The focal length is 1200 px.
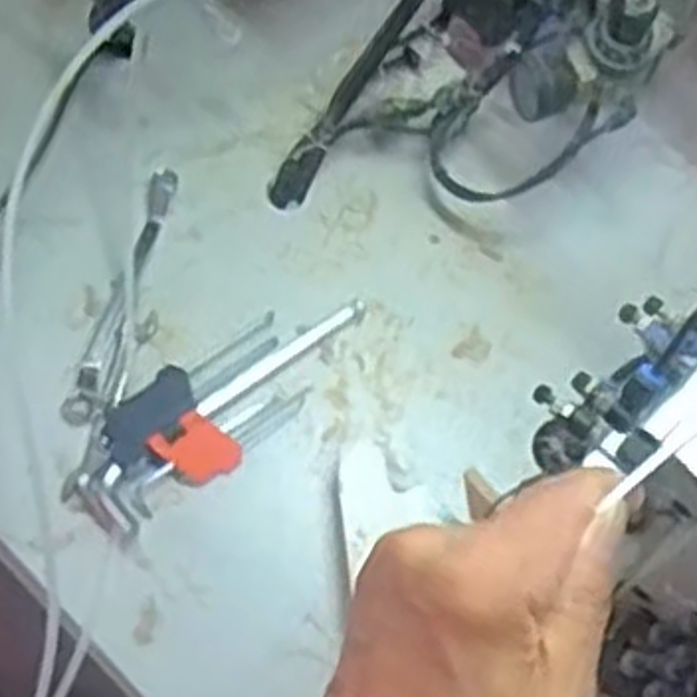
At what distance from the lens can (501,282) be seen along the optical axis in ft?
2.872

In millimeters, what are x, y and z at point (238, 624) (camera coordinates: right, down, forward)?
(-73, 184, 791)

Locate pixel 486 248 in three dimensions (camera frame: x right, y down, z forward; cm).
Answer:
(10.1, -7.3, 88.9)

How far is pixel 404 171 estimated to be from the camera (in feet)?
3.002

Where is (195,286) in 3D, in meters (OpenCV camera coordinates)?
(-0.110, -0.044, 0.872)

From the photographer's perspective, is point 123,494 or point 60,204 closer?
point 123,494

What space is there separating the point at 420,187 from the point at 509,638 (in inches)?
24.55

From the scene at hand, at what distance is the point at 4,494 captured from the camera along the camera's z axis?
80.2 cm

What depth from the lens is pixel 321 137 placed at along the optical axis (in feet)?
2.930

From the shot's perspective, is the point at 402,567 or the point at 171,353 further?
the point at 171,353

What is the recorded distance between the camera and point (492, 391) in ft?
2.778

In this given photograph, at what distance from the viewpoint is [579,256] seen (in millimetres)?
881

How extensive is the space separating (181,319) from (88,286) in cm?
7.2

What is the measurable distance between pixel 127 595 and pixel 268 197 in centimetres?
31.5

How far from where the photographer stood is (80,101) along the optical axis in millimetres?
923

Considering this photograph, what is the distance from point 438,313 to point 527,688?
0.555m

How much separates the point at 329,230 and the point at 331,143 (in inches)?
2.77

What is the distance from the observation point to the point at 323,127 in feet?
2.930

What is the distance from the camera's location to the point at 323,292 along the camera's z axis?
2.856 ft

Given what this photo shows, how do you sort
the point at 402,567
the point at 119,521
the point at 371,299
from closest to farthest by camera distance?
the point at 402,567 → the point at 119,521 → the point at 371,299

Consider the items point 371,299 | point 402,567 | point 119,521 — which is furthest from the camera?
point 371,299

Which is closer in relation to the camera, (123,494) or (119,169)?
(123,494)

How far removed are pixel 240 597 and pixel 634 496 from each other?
0.474m
